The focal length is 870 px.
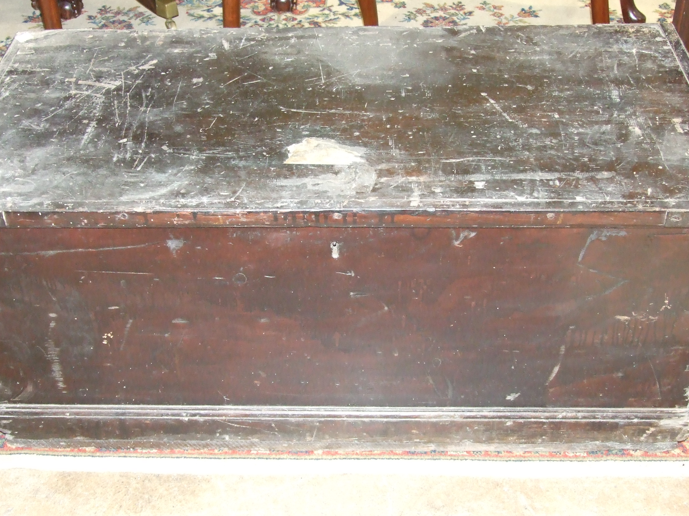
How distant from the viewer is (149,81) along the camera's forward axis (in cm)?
155

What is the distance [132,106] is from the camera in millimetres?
1487

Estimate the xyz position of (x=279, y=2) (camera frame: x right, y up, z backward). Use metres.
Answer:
(-0.21, 0.82, -2.76)

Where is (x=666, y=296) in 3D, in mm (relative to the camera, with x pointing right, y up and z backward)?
(501, -60, -1349)

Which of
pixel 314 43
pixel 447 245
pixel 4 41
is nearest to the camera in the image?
pixel 447 245

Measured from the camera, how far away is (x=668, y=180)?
4.25 ft

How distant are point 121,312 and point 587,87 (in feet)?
2.88

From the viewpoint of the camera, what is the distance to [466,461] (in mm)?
1524

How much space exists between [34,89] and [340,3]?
150 centimetres

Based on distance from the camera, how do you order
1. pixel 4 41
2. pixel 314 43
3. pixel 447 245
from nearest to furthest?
pixel 447 245, pixel 314 43, pixel 4 41

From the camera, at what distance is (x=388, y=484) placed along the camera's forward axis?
58.7 inches

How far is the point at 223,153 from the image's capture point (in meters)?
1.38

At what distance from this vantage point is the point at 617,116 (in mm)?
1435

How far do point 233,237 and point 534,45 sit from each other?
71 cm

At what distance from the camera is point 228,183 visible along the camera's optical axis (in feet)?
4.29

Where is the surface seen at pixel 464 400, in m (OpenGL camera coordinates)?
(0.21, -0.24, -1.49)

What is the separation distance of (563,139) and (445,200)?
26 centimetres

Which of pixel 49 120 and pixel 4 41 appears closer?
pixel 49 120

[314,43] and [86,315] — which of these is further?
[314,43]

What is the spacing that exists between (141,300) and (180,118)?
32cm

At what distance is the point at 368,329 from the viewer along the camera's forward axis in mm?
1402

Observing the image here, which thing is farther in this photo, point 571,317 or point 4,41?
point 4,41

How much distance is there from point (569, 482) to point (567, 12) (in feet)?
5.77
